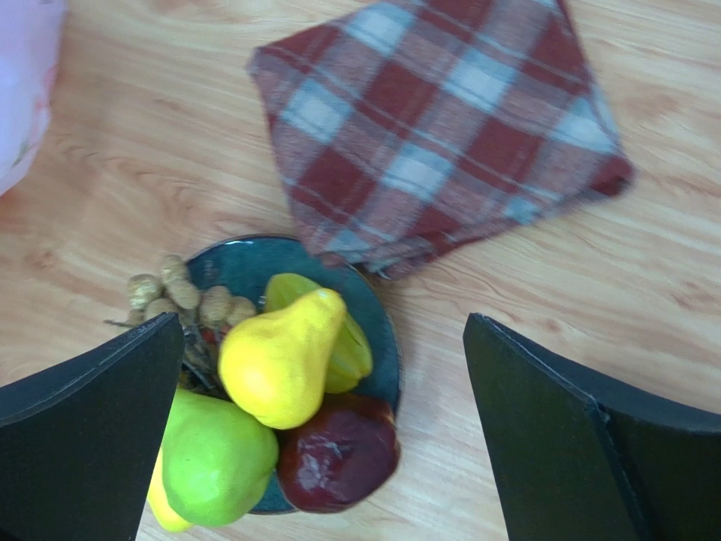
What is the distance between the camera and the dark plate at (245, 261)? Give it in inches. Answer in JSON.
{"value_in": 15.0}

The spot at (406, 40) — depth? Give it in inches. Answer in JSON.
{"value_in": 15.3}

Which is farther away in this picture, the spot at (89, 81) or the spot at (295, 431)? Answer in JSON.
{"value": "spot at (89, 81)"}

What's the distance to the spot at (288, 221) from the camera position? Give it in inches. Answer in JSON.
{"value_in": 15.9}

Calculate the distance from the dark plate at (245, 261) to the spot at (463, 485). Give it in inches. Answer in JSON.
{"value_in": 9.6}

